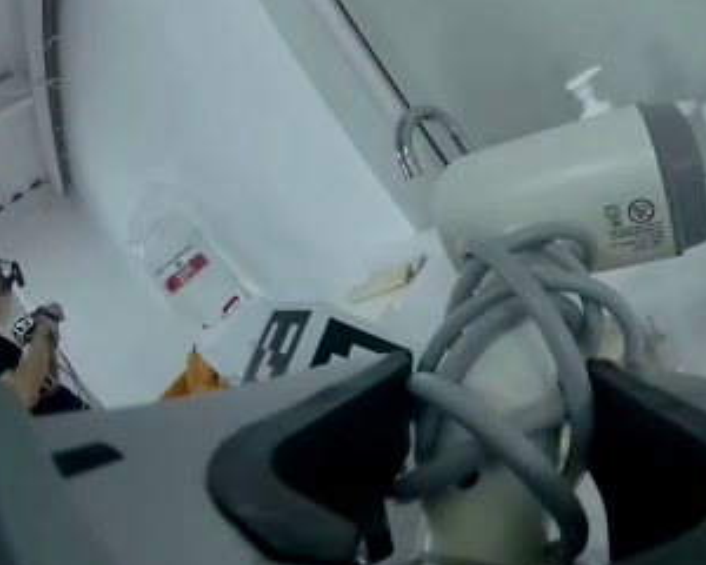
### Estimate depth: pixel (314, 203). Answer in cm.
The camera is 93.7 cm from pixel (314, 203).

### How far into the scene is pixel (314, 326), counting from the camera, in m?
I'd say 0.204 m.

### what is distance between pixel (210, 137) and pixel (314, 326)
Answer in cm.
About 108.0 cm.

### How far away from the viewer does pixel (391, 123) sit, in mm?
Looks like 778 mm.

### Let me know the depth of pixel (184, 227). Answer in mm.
About 1519 mm.

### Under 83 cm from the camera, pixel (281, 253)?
no

